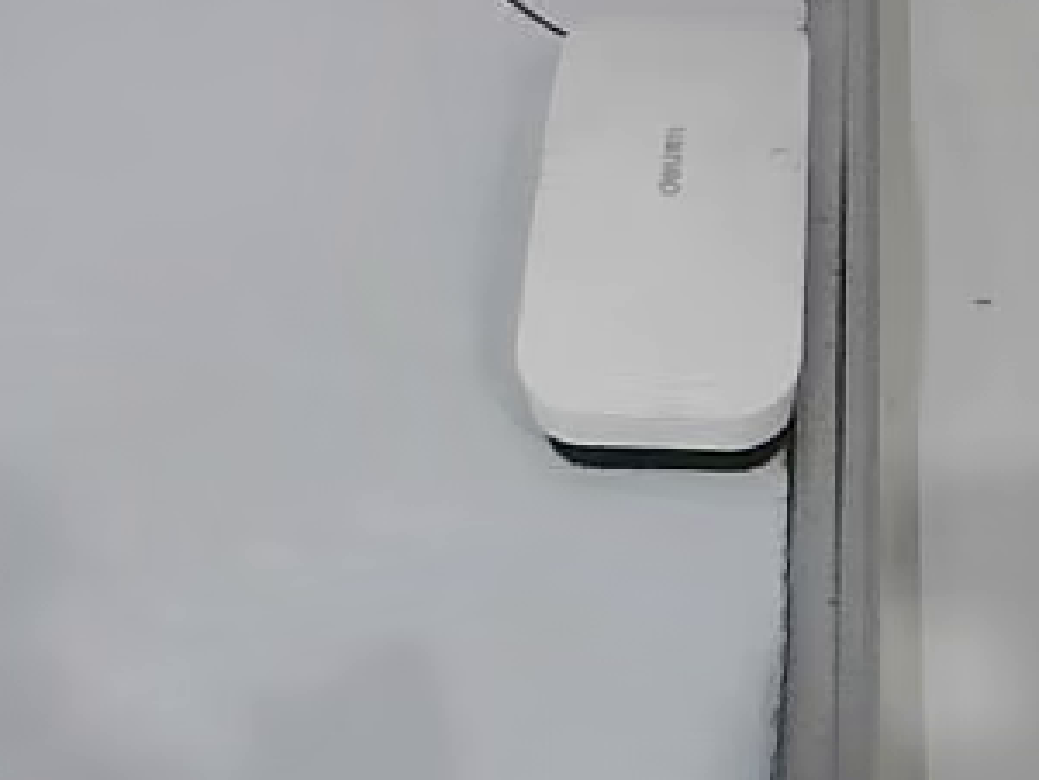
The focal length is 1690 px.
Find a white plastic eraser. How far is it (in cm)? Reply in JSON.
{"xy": [664, 281], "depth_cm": 37.5}
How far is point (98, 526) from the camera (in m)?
0.360
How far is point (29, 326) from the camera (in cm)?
39.2
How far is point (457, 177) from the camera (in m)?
0.419
